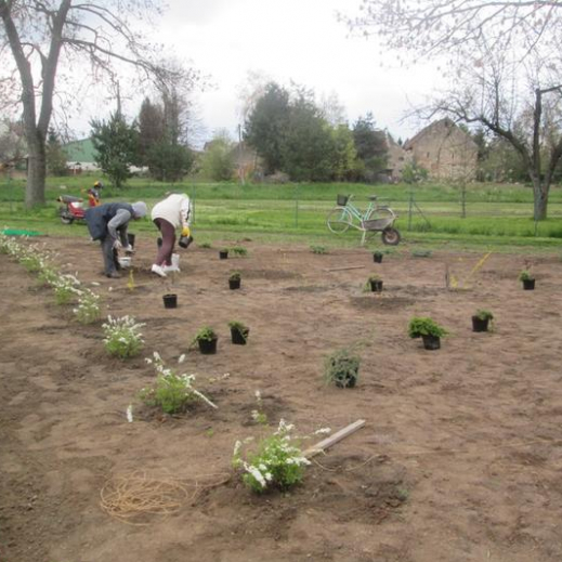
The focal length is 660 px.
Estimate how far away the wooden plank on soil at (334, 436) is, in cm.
405.1
